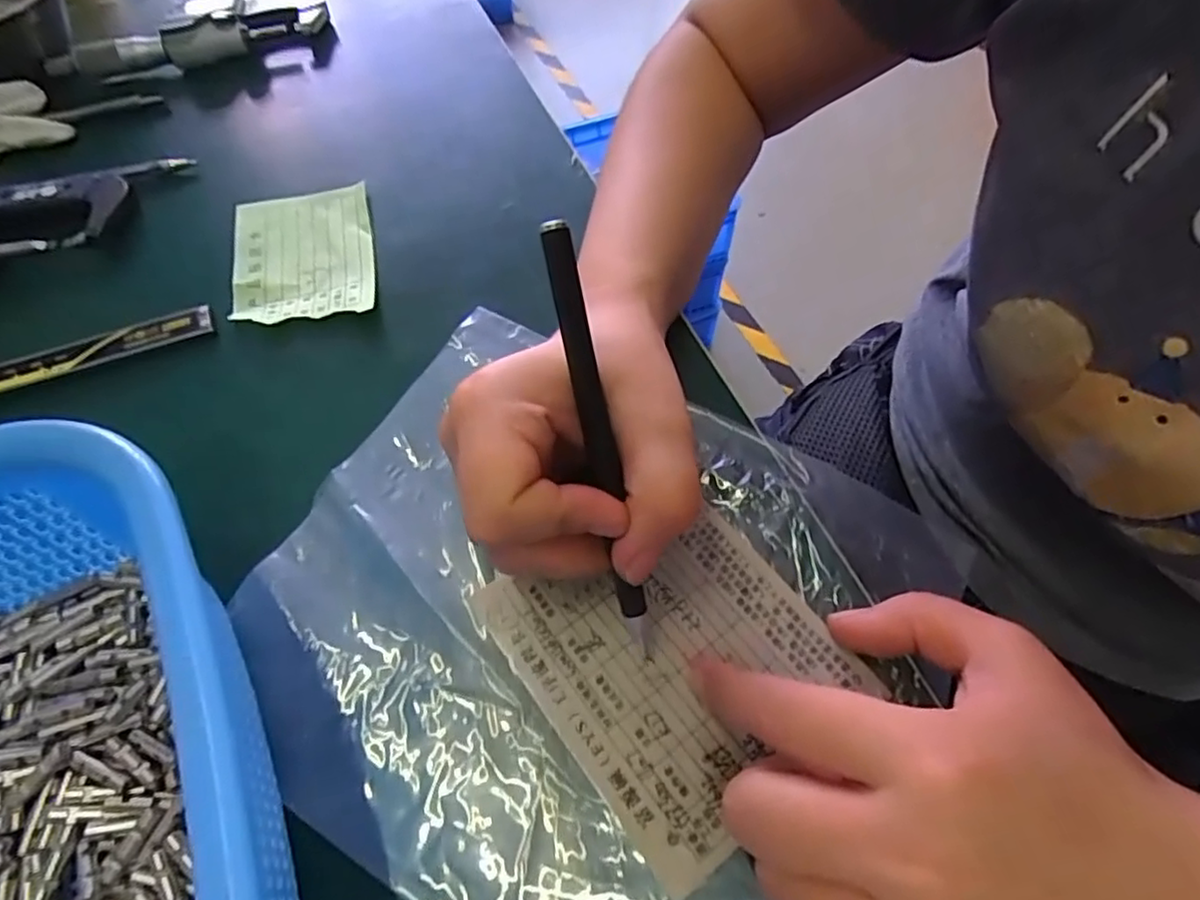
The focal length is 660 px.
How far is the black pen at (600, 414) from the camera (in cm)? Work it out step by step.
Opposite edges: (553, 218), (647, 659)
Physical size across the view ≈ 13.9 cm
Size in pixels = √((647 − 553)² + (659 − 218)²) = 451 px
Distance from the camera = focal length × physical size ÷ size in pixels = 660 × 13.9 ÷ 451 = 20.3 cm
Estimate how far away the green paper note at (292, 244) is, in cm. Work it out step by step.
Opposite edges: (233, 255), (375, 256)
Physical size across the view ≈ 6.8 cm
Size in pixels = √((375 − 233)² + (256 − 255)²) = 142 px
Distance from the camera = focal length × physical size ÷ size in pixels = 660 × 6.8 ÷ 142 = 31.6 cm
